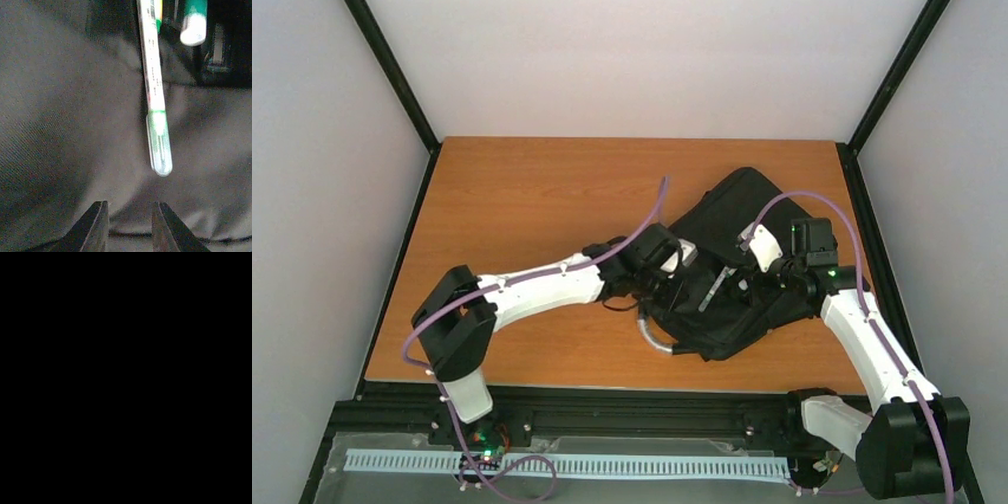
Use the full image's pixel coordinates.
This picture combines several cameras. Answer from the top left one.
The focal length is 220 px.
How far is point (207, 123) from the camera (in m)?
0.16
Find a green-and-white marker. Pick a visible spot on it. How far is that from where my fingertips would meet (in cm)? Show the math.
Where the fingertips would meet: pixel (130, 214), depth ≈ 9.5 cm
Green-and-white marker: pixel (193, 25), depth ≈ 17.1 cm
Forward = object depth - fingertip depth = 17.1 - 9.5 = 7.6 cm
Right of the fingertips ≈ 5.0 cm
Down from the fingertips ≈ -12.1 cm
Straight-line distance = √(forward² + right² + down²) = √(7.6² + 5.0² + (-12.1)²) = 15.1 cm
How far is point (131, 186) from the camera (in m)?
0.14
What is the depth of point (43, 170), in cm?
11.7
